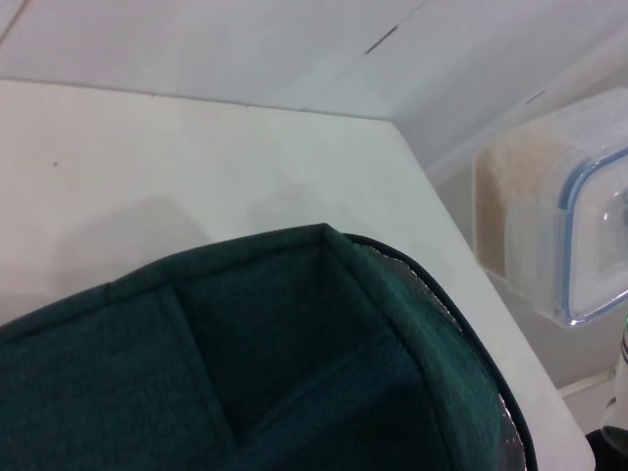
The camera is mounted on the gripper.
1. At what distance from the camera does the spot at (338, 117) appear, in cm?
Estimated at 78.1 centimetres.
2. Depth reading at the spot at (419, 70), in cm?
About 73.8 centimetres.
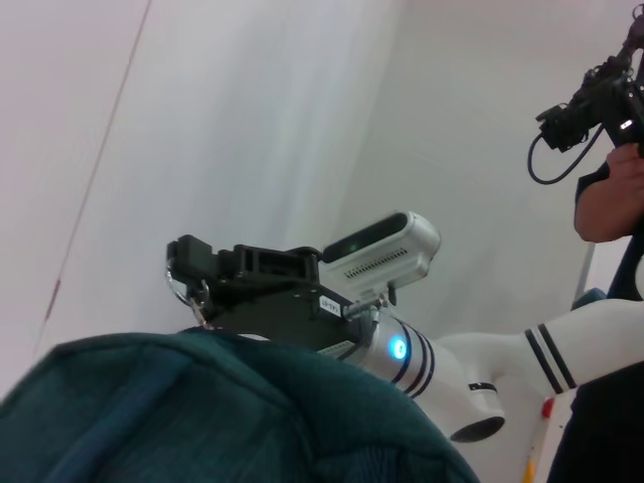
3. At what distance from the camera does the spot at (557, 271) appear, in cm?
Estimated at 136.3 centimetres.
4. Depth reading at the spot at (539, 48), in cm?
About 140.2 centimetres.
